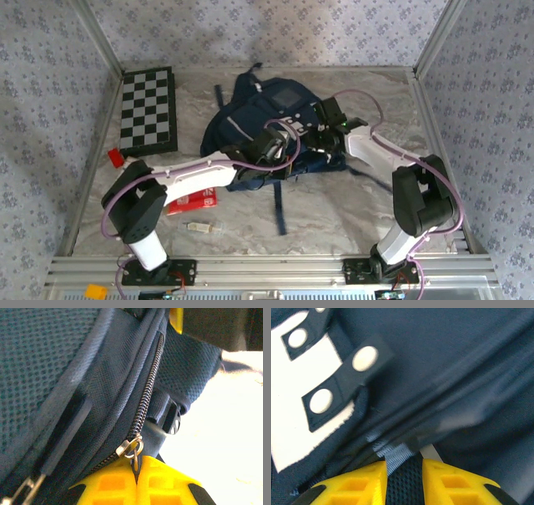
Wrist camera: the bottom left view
nearer item, the spot at pixel column 171, row 362 vs the backpack @ column 62, row 370	backpack @ column 62, row 370
depth at the spot at pixel column 241, row 387 (metres)	0.27
camera depth of the spot at pixel column 156, row 437 (metres)	0.11
the spot at pixel column 101, row 353 depth from viewpoint (metres)	0.08
the spot at pixel column 87, row 436 z distance from camera (metres)	0.08
viewer distance to the spot at pixel column 141, row 457 (metres)	0.09
